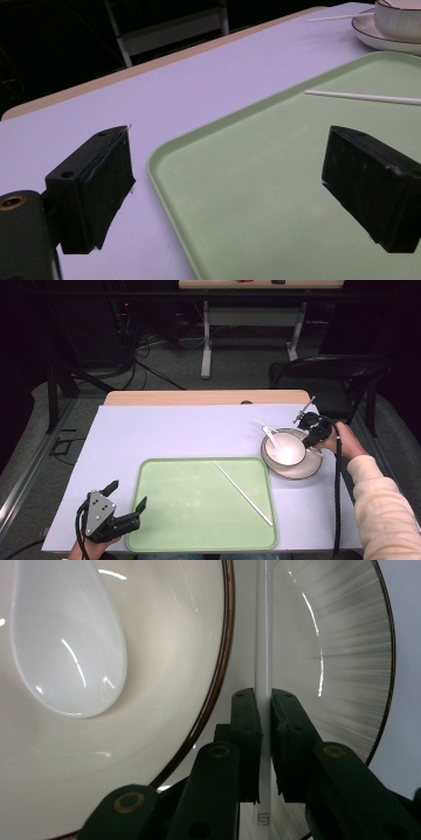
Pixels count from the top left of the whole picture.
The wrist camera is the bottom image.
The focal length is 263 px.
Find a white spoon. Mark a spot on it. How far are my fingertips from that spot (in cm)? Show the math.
Where the fingertips would meet: at (260, 710), depth ≈ 11.2 cm
White spoon: at (69, 641), depth ≈ 9.7 cm
Ahead = object depth − fingertip depth = 9.7 − 11.2 = -1.5 cm
Right of the fingertips ≈ -7.2 cm
Down from the fingertips ≈ -2.6 cm
Total distance = √(ahead² + right² + down²) = √((-1.5)² + (-7.2)² + (-2.6)²) = 7.8 cm
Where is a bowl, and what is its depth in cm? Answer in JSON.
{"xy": [166, 641], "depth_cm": 10.9}
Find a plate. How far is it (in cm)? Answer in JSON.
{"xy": [339, 641], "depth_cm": 11.3}
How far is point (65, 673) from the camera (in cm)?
10.1
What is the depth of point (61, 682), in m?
0.102
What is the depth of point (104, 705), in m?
0.105
